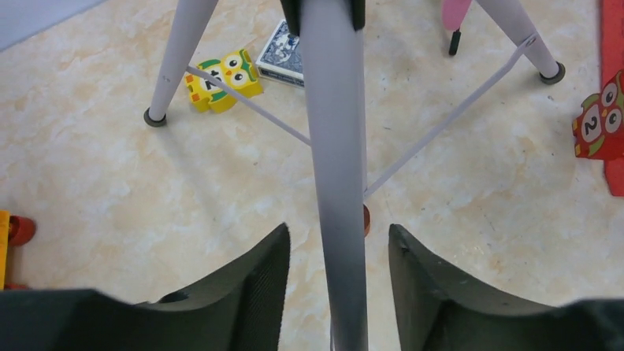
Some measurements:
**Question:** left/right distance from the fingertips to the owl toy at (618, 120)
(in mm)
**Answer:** Right 202 millimetres.

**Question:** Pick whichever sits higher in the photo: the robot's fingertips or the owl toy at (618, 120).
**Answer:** The owl toy at (618, 120).

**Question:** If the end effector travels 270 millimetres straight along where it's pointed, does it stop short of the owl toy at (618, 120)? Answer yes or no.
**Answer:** No.

